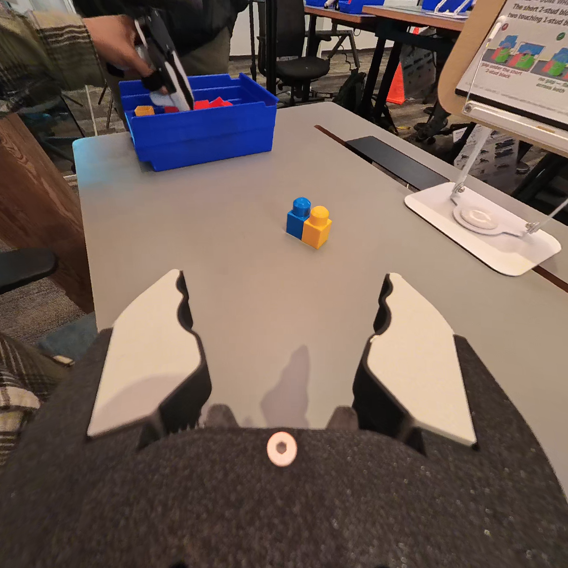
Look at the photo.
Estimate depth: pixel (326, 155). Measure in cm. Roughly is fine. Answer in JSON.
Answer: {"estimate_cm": 57}
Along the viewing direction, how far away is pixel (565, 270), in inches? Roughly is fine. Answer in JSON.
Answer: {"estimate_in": 15}
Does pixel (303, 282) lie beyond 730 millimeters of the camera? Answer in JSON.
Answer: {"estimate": false}
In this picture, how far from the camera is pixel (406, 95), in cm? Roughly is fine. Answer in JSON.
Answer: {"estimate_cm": 235}
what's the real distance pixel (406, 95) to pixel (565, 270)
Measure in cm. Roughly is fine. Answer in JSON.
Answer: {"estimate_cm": 280}
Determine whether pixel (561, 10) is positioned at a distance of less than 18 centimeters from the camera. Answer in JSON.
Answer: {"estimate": false}
